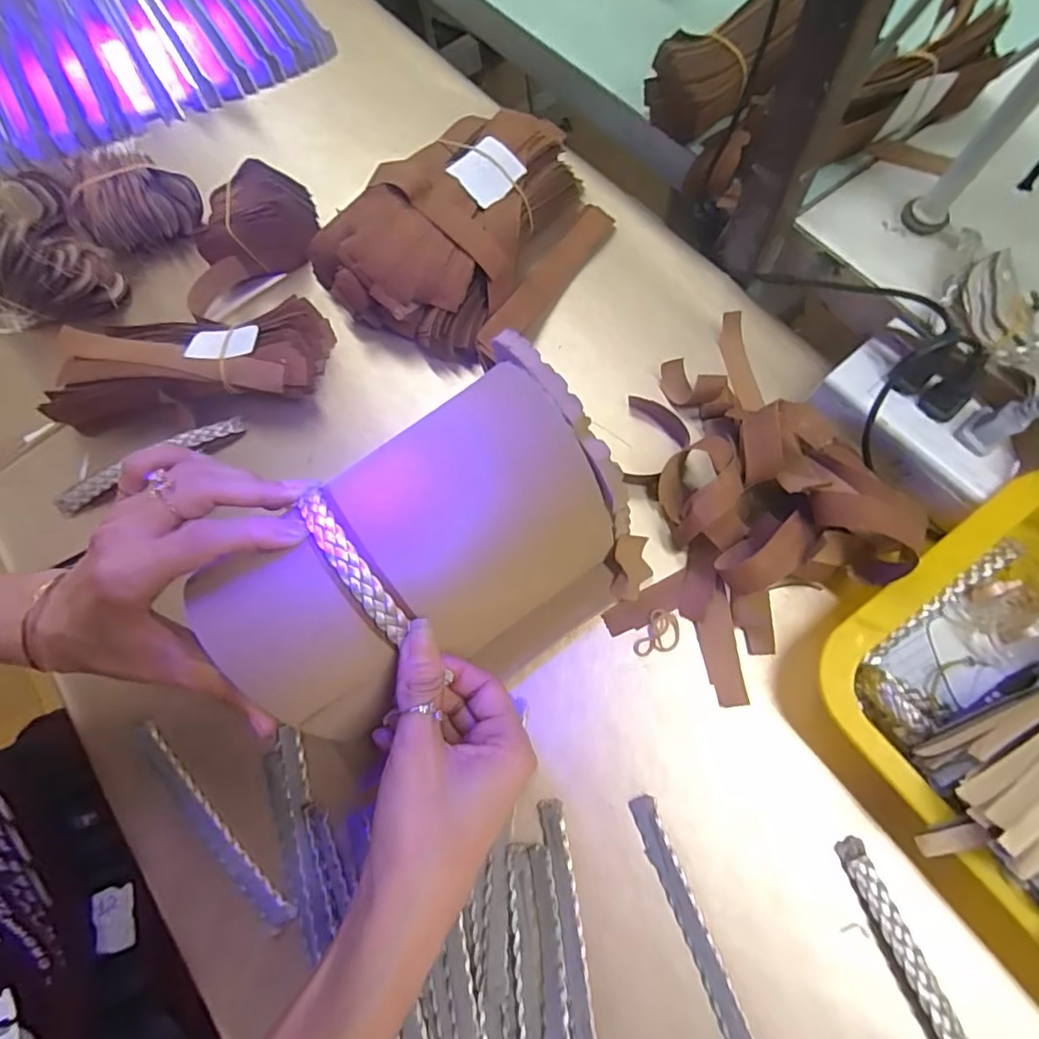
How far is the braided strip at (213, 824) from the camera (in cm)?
32.1
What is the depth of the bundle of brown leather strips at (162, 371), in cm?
40.8
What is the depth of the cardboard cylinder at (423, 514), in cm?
28.5
